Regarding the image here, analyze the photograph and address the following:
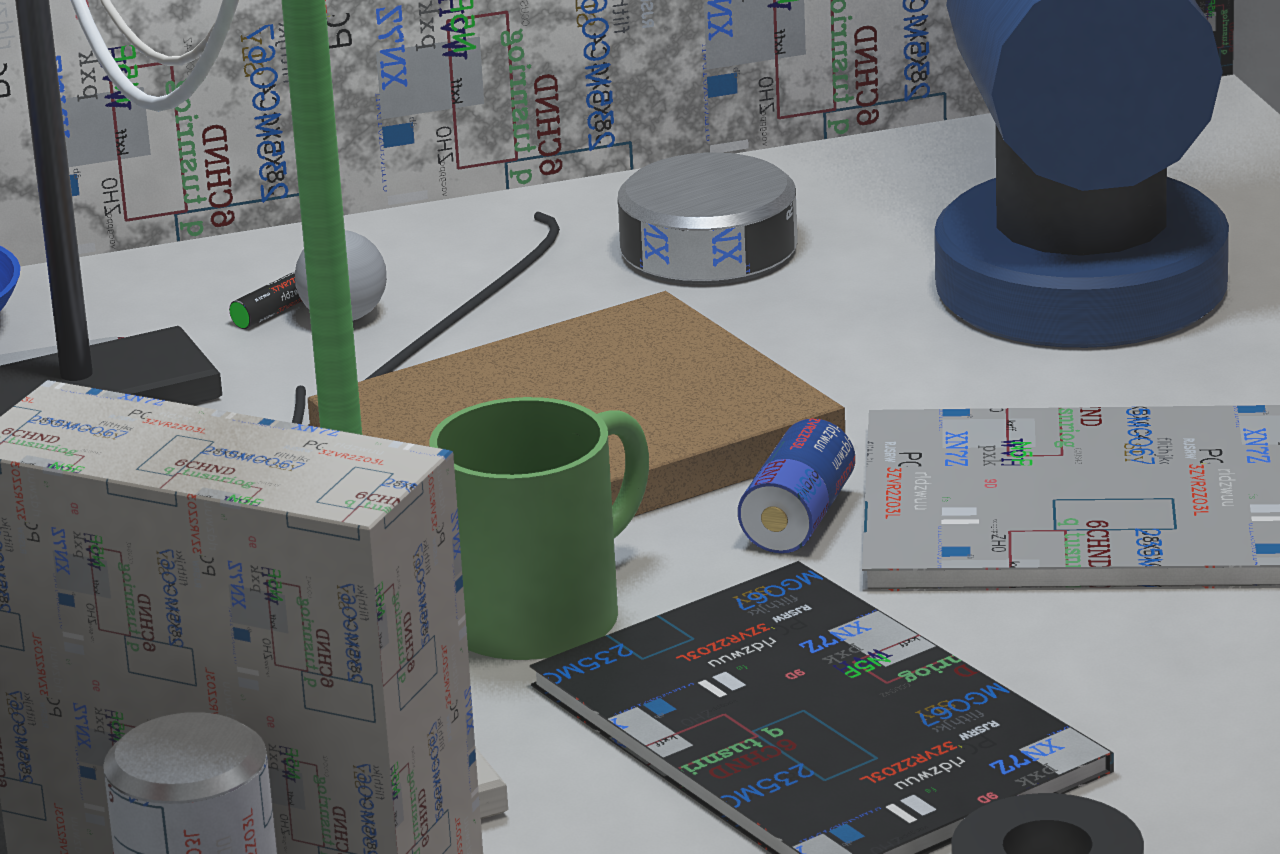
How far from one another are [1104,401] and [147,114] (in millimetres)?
574

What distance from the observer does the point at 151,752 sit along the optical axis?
1.383 m

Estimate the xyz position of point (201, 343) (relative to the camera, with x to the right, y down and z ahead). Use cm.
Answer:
(-20.4, -3.9, 197.3)

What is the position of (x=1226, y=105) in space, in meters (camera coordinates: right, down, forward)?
(0.299, -0.164, 2.169)

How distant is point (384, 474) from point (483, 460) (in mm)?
316

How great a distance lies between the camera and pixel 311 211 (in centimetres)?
149.9

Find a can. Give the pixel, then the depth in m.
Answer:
[707,218], 1.988 m

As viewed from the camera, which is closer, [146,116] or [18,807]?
[18,807]

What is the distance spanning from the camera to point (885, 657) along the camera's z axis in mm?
1664

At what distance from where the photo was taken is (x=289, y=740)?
1432 millimetres

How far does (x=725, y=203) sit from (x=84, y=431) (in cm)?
60.7

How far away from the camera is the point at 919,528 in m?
1.756

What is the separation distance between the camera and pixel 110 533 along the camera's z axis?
1426 millimetres

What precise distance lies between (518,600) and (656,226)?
0.356m

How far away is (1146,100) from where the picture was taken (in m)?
1.881

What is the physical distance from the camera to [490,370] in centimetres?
188.5

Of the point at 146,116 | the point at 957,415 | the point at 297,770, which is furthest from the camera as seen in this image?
the point at 146,116

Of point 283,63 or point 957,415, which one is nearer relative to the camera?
point 957,415
